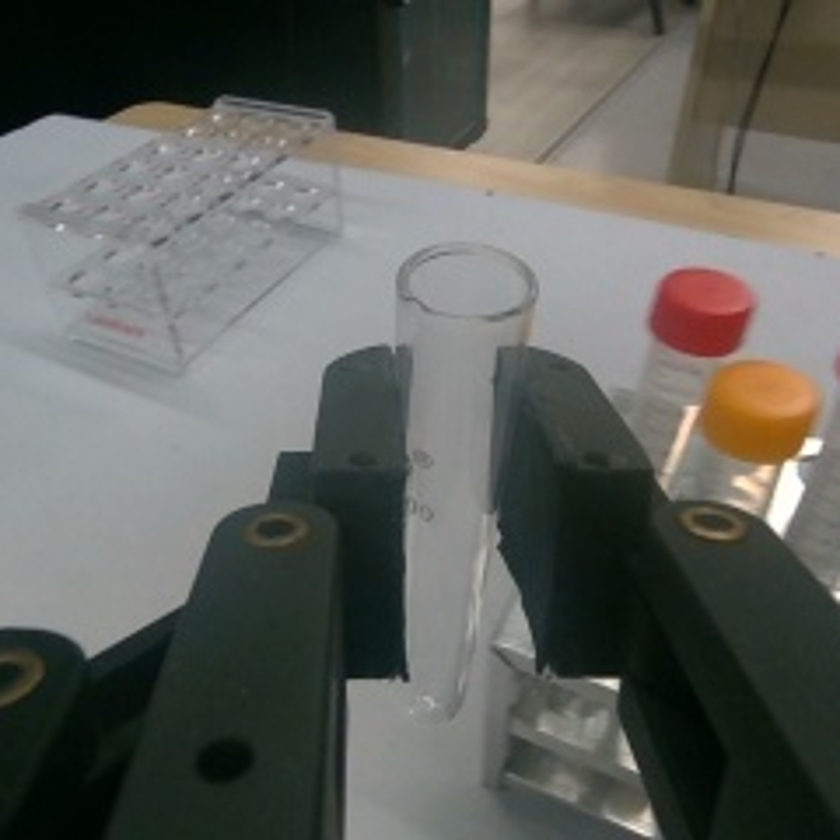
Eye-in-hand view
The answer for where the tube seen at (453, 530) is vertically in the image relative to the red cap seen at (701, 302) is down.
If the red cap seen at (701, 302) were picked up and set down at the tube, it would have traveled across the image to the left.
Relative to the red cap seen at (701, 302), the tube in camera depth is closer.
